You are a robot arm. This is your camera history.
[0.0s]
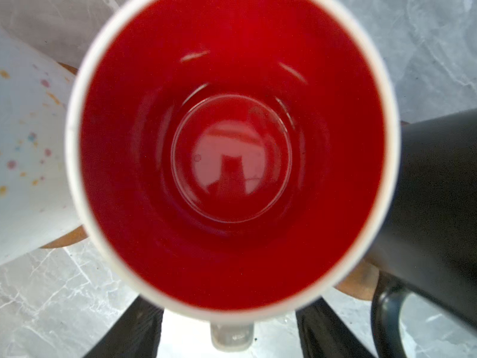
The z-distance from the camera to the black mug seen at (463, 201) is 0.057 meters.
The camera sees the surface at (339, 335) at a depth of 0.064 meters.
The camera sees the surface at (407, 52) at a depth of 0.140 meters.
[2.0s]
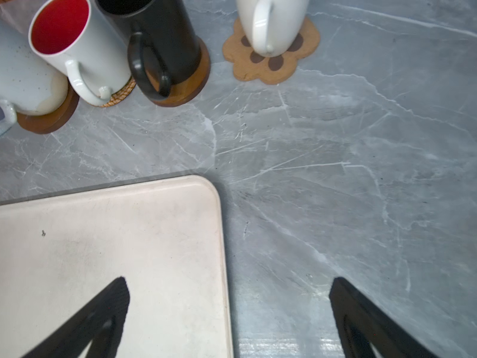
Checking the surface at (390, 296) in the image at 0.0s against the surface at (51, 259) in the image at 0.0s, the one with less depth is the surface at (390, 296) in the image at 0.0s.
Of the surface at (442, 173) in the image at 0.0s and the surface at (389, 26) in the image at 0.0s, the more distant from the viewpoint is the surface at (389, 26) in the image at 0.0s.
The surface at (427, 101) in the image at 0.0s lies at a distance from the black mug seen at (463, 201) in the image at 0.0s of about 0.123 meters.
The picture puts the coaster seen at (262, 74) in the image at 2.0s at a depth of 0.260 meters.
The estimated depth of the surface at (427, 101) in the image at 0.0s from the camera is 0.142 meters.
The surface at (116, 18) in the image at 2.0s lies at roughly 0.185 meters from the camera.
